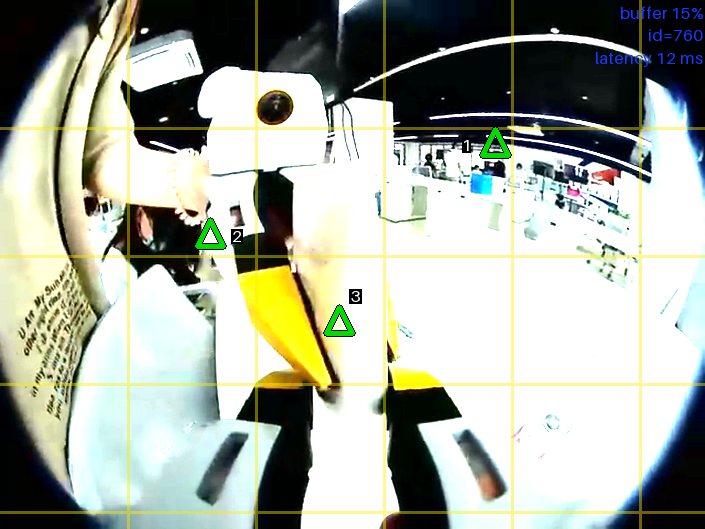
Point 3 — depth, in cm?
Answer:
About 6.8 cm.
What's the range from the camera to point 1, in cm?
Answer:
About 424.4 cm.
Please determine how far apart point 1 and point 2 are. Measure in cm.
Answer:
About 622.2 cm.
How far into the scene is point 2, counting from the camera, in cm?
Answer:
About 9.7 cm.
